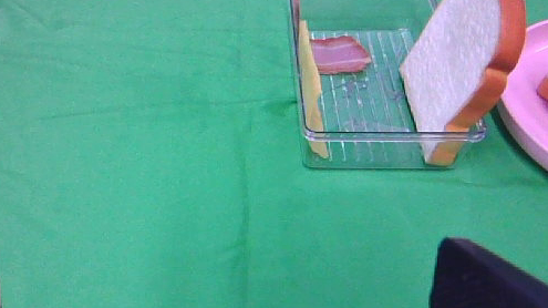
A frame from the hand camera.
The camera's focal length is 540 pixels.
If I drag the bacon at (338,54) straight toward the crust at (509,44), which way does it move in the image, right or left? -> Right
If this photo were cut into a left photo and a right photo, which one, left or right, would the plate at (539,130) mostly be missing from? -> Left
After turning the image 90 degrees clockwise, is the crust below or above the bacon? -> Below
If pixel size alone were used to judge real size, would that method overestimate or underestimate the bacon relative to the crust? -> Underestimate
